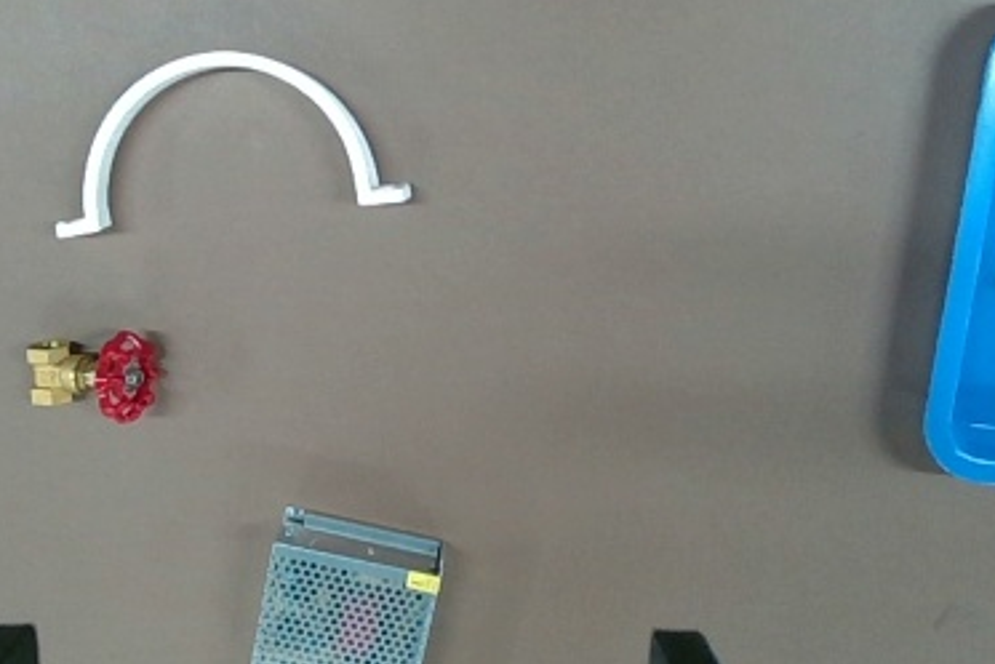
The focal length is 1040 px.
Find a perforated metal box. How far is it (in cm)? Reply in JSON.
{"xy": [350, 590], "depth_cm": 59.8}
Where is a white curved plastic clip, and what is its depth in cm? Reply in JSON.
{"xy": [225, 60], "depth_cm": 55.9}
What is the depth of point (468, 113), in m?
0.58
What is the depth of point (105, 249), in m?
0.60
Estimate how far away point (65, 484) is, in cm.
62.9
